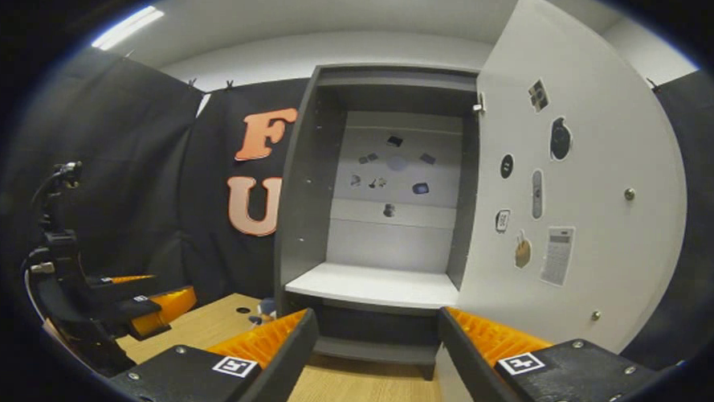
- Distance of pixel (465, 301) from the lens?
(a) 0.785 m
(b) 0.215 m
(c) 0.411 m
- (c) 0.411 m
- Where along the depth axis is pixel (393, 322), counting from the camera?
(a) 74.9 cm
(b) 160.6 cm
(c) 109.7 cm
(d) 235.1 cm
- (a) 74.9 cm
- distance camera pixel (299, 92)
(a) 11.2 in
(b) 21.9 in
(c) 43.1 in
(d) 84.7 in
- (c) 43.1 in
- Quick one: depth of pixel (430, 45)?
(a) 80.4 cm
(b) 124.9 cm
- (b) 124.9 cm
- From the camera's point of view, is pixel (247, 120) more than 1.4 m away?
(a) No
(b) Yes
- (a) No
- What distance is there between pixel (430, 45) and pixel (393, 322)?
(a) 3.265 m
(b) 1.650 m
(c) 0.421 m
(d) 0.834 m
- (b) 1.650 m
